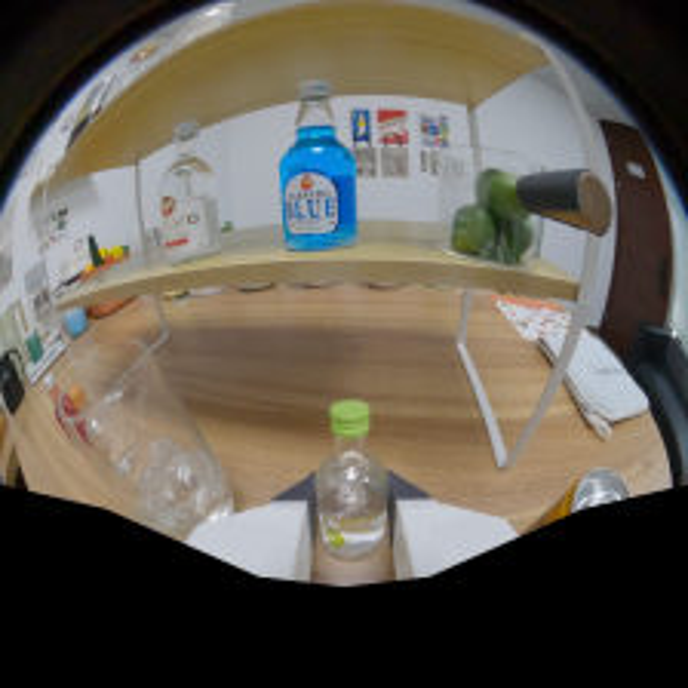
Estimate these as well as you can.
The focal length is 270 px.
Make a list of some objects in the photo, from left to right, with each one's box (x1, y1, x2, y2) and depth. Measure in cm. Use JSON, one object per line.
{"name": "wooden shelf", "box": [58, 221, 577, 310], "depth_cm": 12.5}
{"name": "clear glass liquor bottle", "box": [160, 120, 221, 264], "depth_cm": 11.8}
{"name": "blue liquor bottle", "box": [280, 80, 356, 252], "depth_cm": 10.4}
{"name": "clear glass container", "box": [439, 144, 544, 270], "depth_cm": 9.6}
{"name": "green lime", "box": [452, 203, 498, 255], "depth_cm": 10.1}
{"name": "green lime", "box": [476, 169, 501, 206], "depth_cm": 8.7}
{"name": "green lime", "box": [485, 172, 528, 221], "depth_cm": 8.6}

